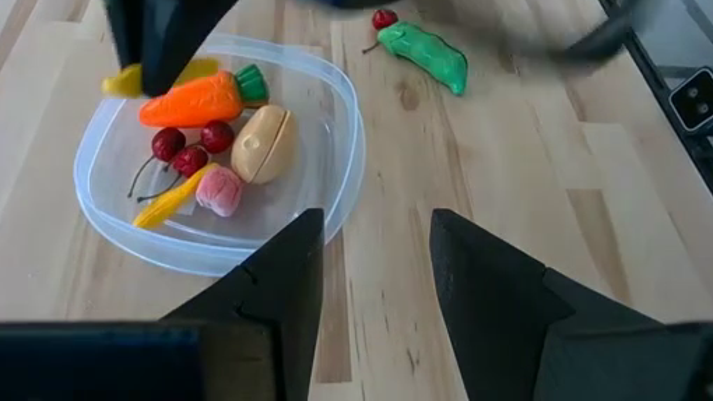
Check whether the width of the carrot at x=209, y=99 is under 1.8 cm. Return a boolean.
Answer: False
